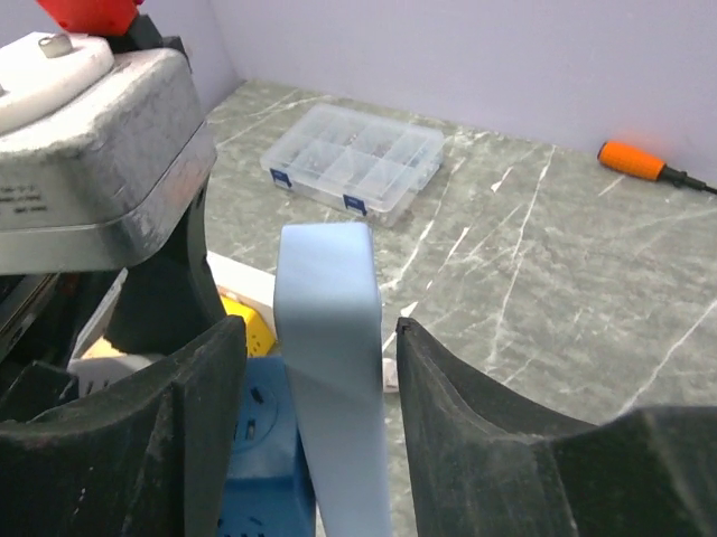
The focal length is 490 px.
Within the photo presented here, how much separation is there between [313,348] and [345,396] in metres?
0.02

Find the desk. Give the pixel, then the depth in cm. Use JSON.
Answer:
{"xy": [550, 281], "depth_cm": 48.2}

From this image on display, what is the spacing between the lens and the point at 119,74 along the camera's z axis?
0.273 feet

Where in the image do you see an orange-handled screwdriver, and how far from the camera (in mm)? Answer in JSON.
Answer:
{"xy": [639, 162], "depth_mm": 526}

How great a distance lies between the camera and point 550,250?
50.5 centimetres

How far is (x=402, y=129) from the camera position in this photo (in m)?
0.60

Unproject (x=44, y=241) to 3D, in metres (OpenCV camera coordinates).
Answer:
(-0.054, -0.005, 0.080)

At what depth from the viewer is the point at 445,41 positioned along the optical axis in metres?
0.58

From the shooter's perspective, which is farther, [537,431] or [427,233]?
[427,233]

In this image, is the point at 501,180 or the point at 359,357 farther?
the point at 501,180

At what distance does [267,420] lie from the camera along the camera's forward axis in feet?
0.57

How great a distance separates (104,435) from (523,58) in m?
0.58

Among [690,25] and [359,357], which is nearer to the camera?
[359,357]

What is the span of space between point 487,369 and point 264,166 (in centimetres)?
36.6

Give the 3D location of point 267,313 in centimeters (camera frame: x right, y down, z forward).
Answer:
(-8.6, 4.2, 45.1)

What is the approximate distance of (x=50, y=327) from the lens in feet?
0.46

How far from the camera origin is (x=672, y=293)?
451 mm

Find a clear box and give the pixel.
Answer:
[359, 162]

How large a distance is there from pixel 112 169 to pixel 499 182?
1.801 feet

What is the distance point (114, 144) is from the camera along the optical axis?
0.07 meters
